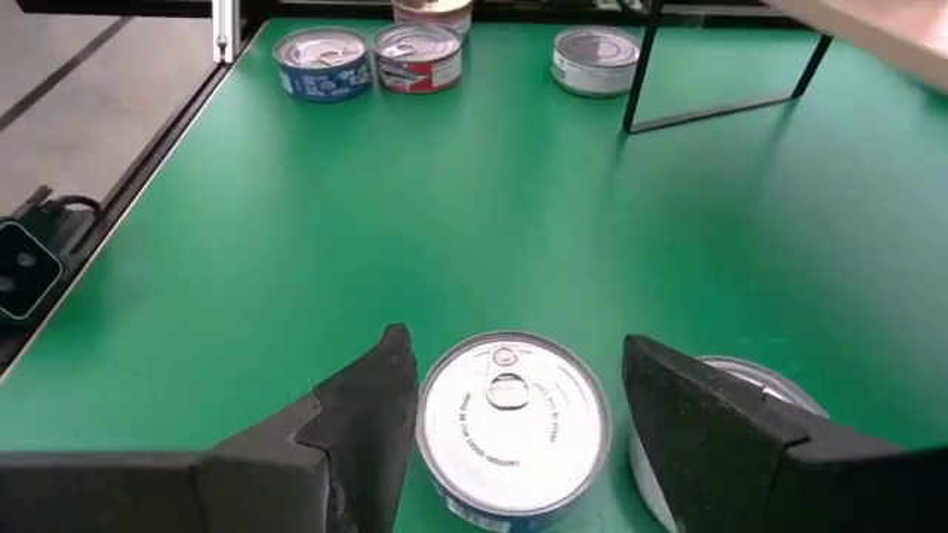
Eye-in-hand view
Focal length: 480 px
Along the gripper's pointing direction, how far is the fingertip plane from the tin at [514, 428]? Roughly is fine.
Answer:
8 centimeters.
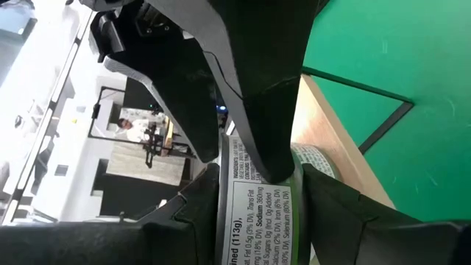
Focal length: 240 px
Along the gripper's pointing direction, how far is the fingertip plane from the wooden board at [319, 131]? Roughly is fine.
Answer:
6 centimeters.
